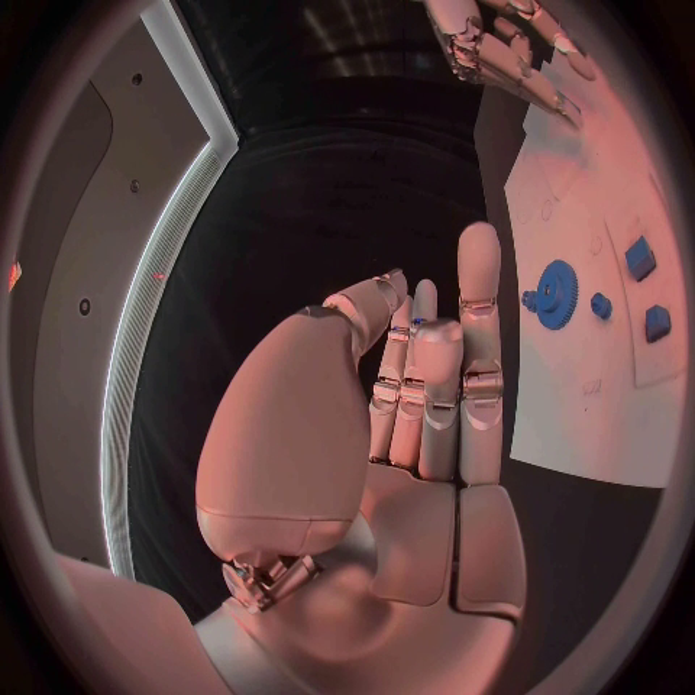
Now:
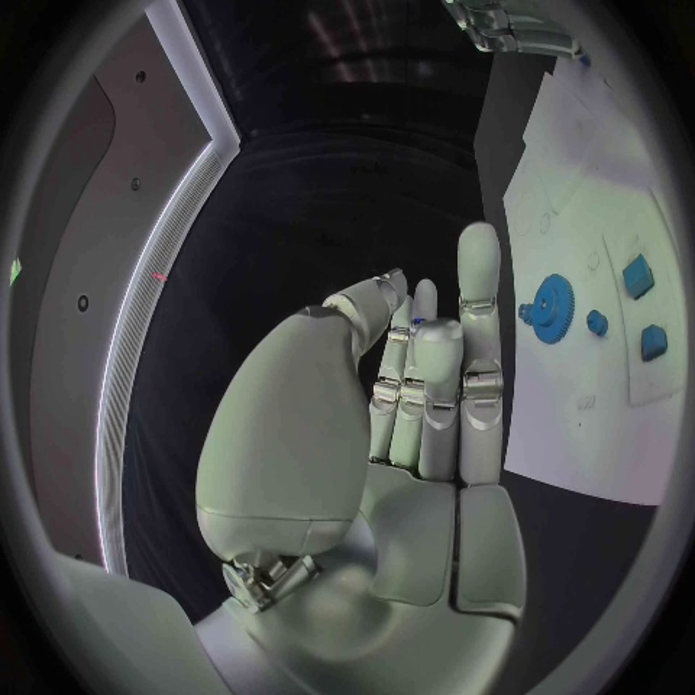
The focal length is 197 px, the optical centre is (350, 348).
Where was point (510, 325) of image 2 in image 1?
[514, 313]
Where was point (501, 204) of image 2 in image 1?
[503, 193]
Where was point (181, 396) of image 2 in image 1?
[185, 395]
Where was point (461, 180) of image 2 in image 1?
[461, 170]
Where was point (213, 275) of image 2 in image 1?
[214, 274]
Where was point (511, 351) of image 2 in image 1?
[515, 339]
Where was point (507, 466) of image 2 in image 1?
[513, 455]
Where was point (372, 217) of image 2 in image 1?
[373, 210]
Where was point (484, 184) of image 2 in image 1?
[484, 173]
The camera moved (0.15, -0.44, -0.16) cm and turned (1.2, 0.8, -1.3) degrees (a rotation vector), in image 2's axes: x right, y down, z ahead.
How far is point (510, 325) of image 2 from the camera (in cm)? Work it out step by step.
Same point in image 1: (514, 313)
Lens distortion: too large to triangulate
Estimated depth: about 27.0 cm
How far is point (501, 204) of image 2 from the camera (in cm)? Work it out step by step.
Same point in image 1: (503, 193)
Lens distortion: too large to triangulate
Estimated depth: about 30.3 cm
